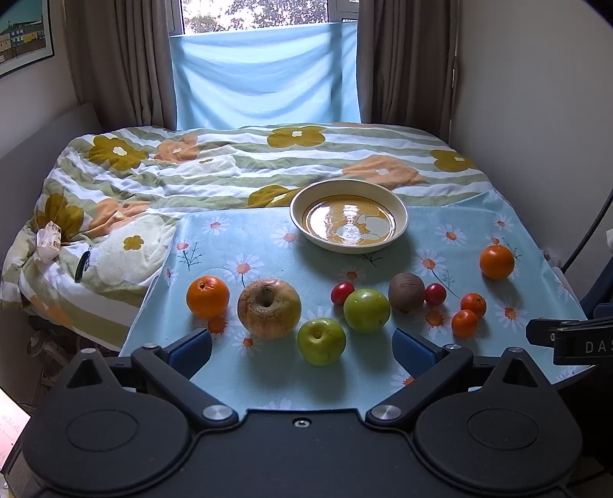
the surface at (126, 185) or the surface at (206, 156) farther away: The surface at (206, 156).
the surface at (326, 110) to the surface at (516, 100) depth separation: 79 centimetres.
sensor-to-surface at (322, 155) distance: 109 centimetres.
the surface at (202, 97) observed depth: 146 centimetres.
